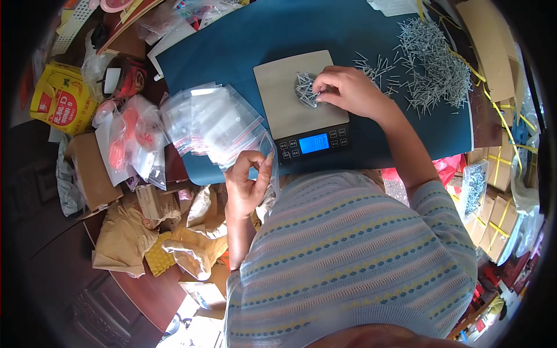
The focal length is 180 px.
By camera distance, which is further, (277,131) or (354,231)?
(277,131)

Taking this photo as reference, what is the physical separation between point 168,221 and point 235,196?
3.680ft

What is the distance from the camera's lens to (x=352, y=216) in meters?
0.203

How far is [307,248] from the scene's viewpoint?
203 mm

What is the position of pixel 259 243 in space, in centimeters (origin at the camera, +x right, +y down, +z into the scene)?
(-2.6, 9.8, 23.6)

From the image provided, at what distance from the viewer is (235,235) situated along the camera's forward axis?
0.314 m

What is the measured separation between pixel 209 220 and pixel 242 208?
0.460 meters

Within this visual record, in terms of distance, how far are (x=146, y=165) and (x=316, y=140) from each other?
0.427m

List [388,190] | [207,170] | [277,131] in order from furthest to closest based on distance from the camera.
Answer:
[388,190], [207,170], [277,131]

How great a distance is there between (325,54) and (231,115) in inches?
9.43

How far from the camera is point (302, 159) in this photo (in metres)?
0.384

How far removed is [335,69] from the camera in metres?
0.232

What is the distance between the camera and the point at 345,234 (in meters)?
0.194

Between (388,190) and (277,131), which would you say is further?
(388,190)

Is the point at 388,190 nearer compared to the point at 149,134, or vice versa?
the point at 149,134

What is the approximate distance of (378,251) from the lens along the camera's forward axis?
0.164 metres

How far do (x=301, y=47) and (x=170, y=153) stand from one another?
0.431 metres

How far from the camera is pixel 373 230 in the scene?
18.2 cm

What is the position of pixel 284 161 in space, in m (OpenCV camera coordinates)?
(0.013, -0.025, 0.387)

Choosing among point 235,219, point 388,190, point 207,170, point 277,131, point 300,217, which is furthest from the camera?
point 388,190

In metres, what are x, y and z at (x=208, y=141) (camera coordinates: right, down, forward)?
(-0.162, -0.073, 0.386)

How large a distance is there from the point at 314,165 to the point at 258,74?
0.227m

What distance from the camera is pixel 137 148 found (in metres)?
0.357
